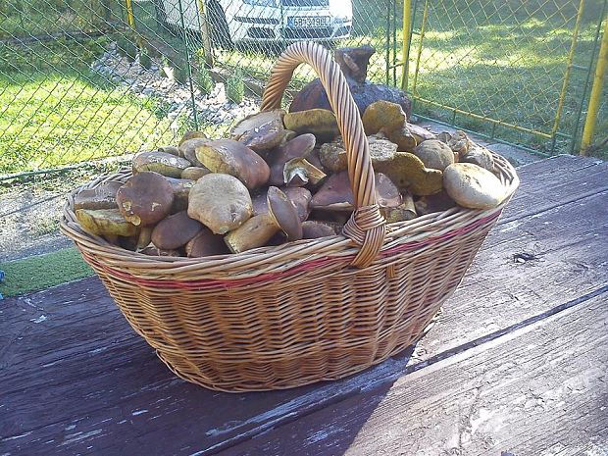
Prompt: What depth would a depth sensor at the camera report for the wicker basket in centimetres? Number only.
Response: 91.8

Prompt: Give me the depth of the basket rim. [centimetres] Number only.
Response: 90.3

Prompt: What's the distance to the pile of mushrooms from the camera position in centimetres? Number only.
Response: 102.3

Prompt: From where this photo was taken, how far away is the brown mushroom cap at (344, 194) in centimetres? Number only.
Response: 99.4

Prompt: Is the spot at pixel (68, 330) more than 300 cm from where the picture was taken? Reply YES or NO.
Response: NO

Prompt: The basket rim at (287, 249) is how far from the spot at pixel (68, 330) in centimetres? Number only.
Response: 40.6

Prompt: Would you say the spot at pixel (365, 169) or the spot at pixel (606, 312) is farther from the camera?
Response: spot at pixel (606, 312)

